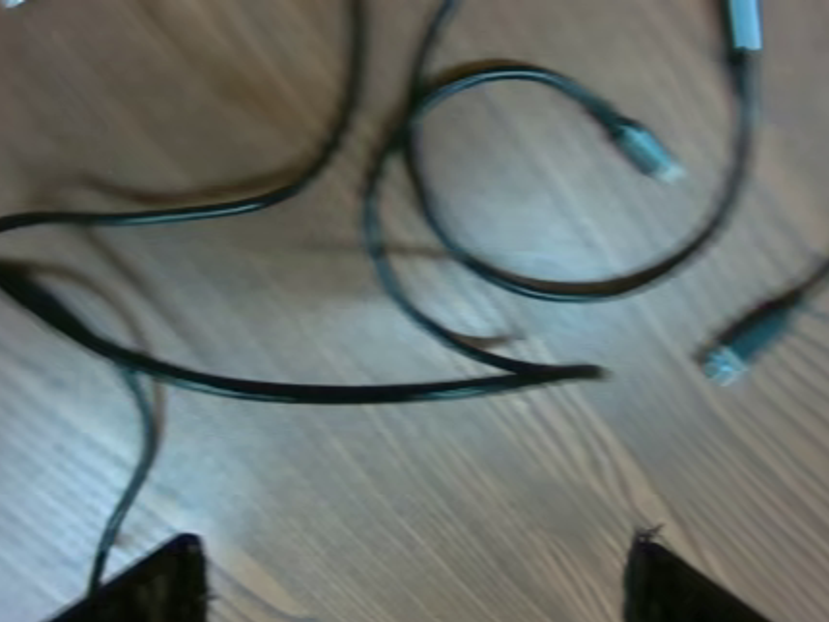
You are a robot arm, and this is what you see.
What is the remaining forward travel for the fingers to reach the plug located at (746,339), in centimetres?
approximately 16.6 centimetres
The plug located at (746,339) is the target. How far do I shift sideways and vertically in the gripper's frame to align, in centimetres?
13.5 centimetres right, 3.9 centimetres down
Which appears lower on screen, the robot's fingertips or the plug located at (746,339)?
the robot's fingertips
